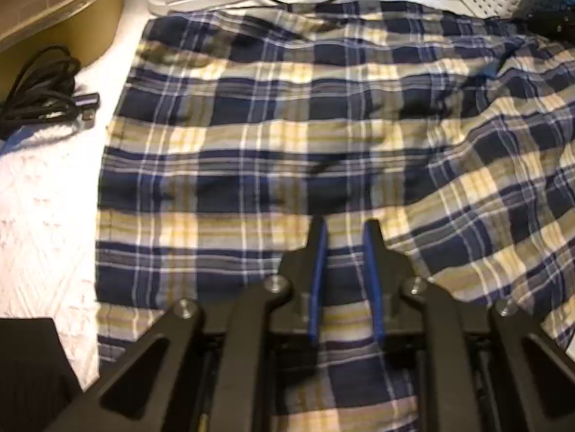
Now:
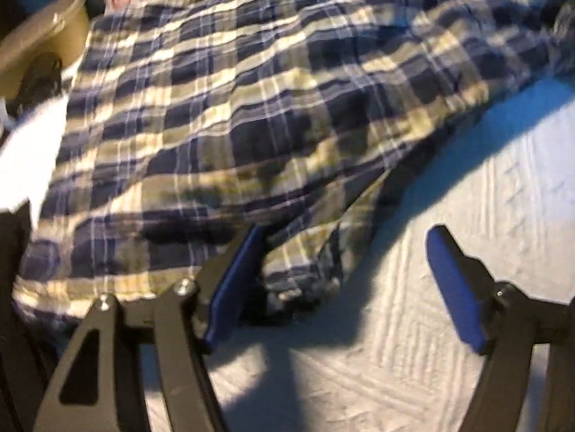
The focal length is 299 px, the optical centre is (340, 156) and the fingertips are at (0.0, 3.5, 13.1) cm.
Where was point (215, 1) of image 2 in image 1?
[350, 42]
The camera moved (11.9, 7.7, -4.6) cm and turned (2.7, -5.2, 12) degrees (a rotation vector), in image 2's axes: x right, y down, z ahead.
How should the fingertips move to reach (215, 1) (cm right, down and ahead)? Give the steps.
In image 1: (350, 42)
Lens distortion: too large to triangulate
Estimated depth ~ 21.7 cm
Right of the camera ~ -10.9 cm
Down from the camera ~ -13.5 cm
Offset = (right, down, depth) - fingertips = (-10.9, -13.5, 21.7) - (0.0, 3.5, 13.1) = (-10.9, -17.0, 8.6) cm
Between the fingers? no
